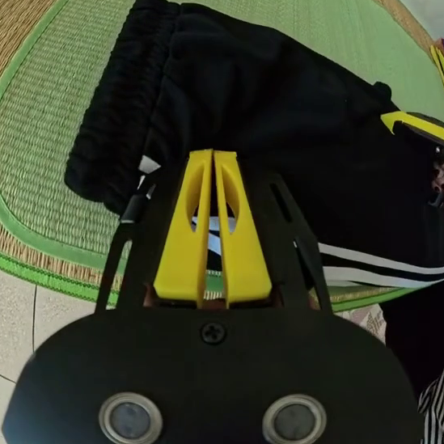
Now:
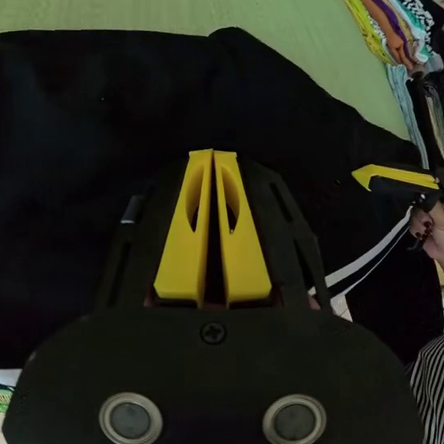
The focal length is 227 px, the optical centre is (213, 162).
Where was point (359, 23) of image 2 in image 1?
out of view
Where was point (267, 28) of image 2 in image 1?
[396, 88]
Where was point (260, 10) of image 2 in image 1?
[393, 73]
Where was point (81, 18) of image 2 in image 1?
[303, 38]
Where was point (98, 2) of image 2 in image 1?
[311, 32]
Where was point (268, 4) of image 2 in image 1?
[396, 70]
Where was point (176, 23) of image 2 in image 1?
[352, 66]
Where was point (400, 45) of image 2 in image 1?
out of view
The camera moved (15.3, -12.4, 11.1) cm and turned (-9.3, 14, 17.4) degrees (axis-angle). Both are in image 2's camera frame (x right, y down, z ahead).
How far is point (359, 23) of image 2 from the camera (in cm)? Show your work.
Match in image 1: out of view, so can't triangulate
Depth by eye: about 63.0 cm
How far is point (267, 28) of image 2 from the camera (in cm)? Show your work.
Match in image 1: (396, 88)
Lens distortion: too large to triangulate
Depth by eye: about 35.5 cm
